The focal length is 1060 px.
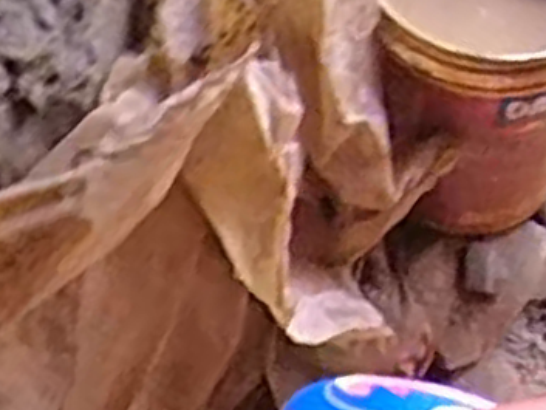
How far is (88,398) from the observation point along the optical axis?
2.074 feet

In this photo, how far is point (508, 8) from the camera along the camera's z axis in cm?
73.4

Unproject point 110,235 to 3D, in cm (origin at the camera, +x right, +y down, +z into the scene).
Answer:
(-7.0, 1.3, 47.9)

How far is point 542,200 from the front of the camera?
2.582 feet

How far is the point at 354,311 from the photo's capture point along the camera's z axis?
69.2 cm

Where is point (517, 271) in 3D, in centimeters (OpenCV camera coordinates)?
(18.6, 5.1, 79.8)

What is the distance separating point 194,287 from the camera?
2.237 feet

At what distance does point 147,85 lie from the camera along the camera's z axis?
540mm

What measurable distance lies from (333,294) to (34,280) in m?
0.270

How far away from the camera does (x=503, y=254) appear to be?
2.609ft

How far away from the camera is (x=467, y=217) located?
0.784 metres

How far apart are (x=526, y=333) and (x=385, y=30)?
0.300 meters

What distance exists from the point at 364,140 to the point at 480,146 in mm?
102

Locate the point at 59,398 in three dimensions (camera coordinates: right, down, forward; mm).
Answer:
(-115, 105, 607)

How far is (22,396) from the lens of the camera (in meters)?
0.583

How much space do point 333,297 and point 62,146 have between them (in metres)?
0.237
